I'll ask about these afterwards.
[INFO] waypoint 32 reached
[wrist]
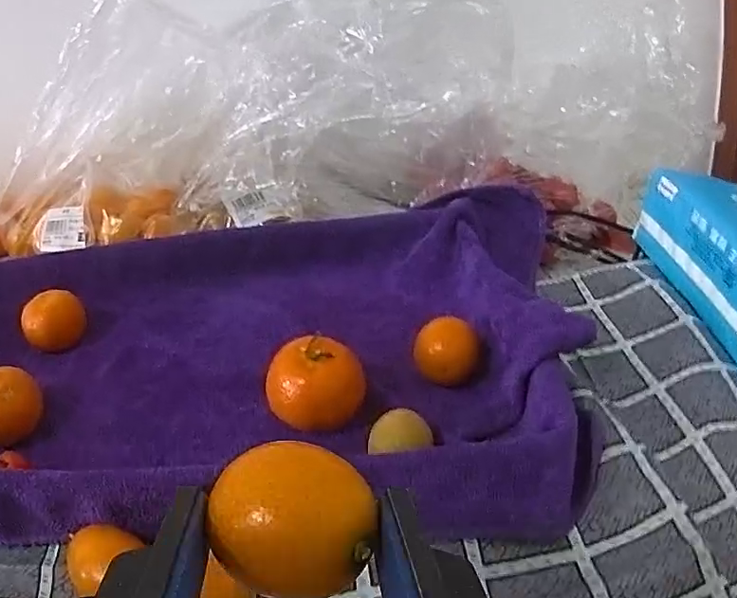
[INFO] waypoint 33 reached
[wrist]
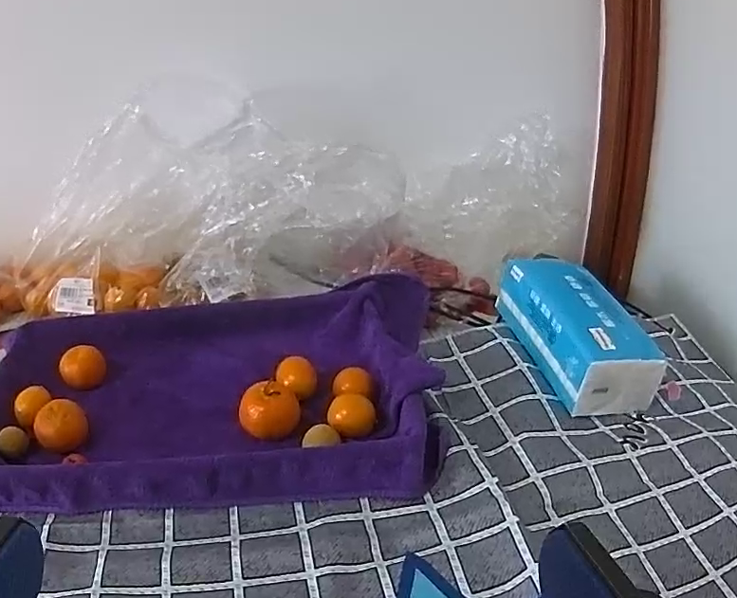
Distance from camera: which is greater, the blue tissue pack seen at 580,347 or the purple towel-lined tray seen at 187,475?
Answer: the blue tissue pack
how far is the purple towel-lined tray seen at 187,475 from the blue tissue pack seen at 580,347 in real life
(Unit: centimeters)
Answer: 29.6 centimeters
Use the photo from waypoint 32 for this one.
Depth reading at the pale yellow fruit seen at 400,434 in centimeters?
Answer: 22.5 centimeters
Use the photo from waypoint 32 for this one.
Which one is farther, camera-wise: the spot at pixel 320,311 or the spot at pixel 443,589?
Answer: the spot at pixel 320,311
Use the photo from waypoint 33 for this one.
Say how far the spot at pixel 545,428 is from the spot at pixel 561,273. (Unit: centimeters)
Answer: 15.8 centimeters
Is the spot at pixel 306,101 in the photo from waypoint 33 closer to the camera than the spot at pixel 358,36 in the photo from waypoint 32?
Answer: no
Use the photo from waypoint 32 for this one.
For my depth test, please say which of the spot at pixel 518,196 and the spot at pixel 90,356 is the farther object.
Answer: the spot at pixel 518,196
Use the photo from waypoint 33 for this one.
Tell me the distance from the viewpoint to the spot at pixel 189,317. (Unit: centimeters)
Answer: 51.4 centimeters
